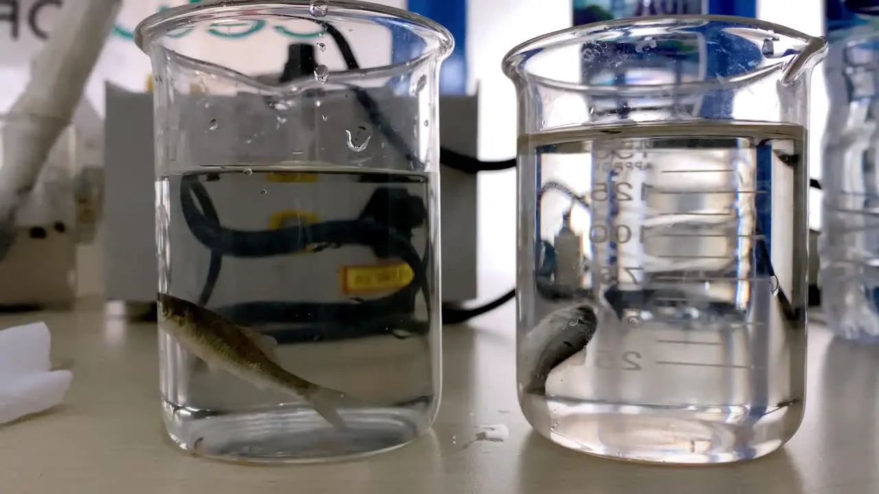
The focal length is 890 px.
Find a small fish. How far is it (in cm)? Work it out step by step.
Location: (241, 353)
Opposite edges: (158, 299), (343, 422)
Size in the image = sqrt((343 - 158)^2 + (422 - 299)^2) = 222 px
True size ≈ 4.8 cm
Depth = focal length * true size / size in the image = 890 * 4.8 / 222 = 19.2 cm
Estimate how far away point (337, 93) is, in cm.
21.1
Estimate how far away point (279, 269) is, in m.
0.198
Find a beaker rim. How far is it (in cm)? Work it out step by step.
Location: (586, 30)
Opposite edges: (504, 59), (823, 38)
Size in the image = sqrt((823 - 504)^2 + (59 - 38)^2) = 320 px
True size ≈ 7.2 cm
Depth = focal length * true size / size in the image = 890 * 7.2 / 320 = 20.0 cm
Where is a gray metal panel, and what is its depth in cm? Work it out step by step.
Location: (141, 197)
Opposite edges: (106, 194), (476, 200)
Size in the image = sqrt((476 - 106)^2 + (200 - 194)^2) = 370 px
True size ≈ 14.6 cm
Depth = focal length * true size / size in the image = 890 * 14.6 / 370 = 35.1 cm
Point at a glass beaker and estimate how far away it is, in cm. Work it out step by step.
Location: (665, 237)
Opposite edges: (662, 459), (669, 16)
Size in the image = sqrt((669 - 662)^2 + (459 - 16)^2) = 443 px
True size ≈ 9.8 cm
Depth = focal length * true size / size in the image = 890 * 9.8 / 443 = 19.7 cm
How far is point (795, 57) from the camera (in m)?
0.195
